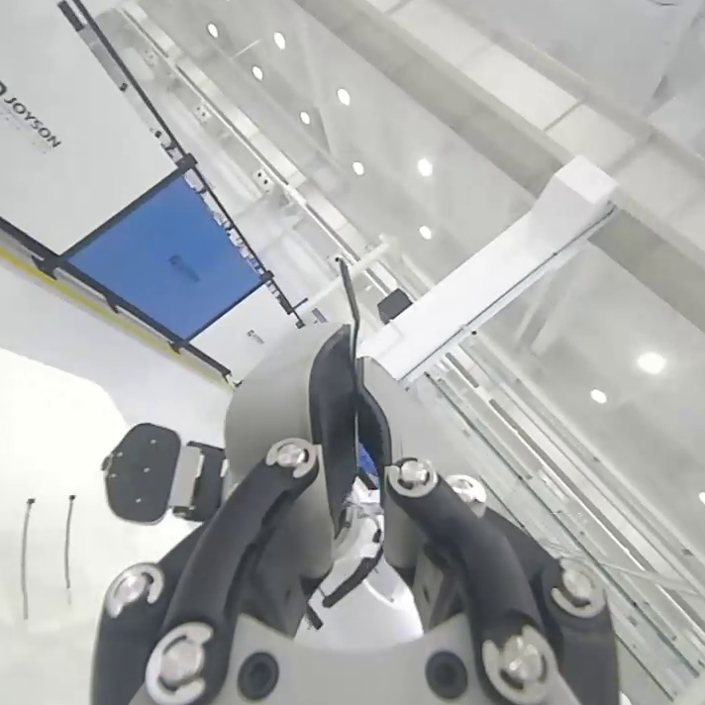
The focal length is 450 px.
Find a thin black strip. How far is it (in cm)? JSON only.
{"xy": [182, 166], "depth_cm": 245.8}
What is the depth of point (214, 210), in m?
2.810
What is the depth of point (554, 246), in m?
3.150
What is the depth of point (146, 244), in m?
2.663
